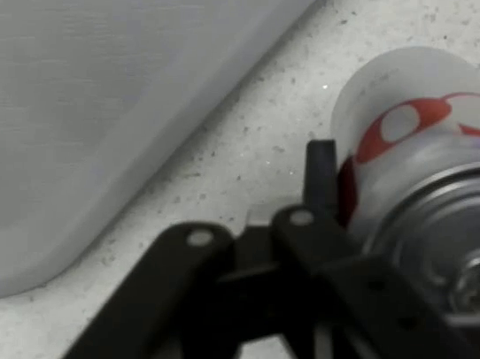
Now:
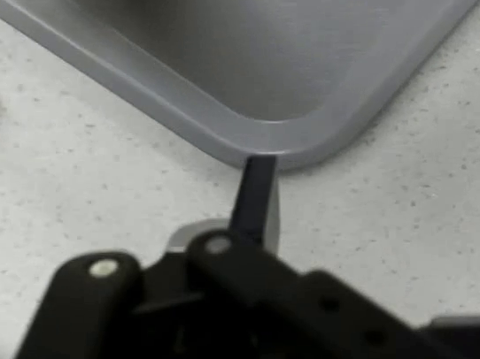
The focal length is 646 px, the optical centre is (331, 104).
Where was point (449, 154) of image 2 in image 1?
hidden
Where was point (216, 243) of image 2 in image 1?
on the gripper
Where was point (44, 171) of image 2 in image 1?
out of view
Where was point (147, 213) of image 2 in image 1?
out of view
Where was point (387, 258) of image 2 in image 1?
out of view
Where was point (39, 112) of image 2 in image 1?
out of view
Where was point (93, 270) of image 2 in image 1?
on the gripper
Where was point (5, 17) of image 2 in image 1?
out of view
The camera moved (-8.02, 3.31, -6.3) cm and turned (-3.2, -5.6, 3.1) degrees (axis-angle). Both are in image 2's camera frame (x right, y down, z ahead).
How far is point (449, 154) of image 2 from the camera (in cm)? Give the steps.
Match in image 1: hidden, so can't triangulate
Depth by eye ≈ 33.6 cm
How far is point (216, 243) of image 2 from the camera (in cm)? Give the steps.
Match in image 1: it moves with the camera, so can't triangulate
Depth by eye ≈ 11.2 cm
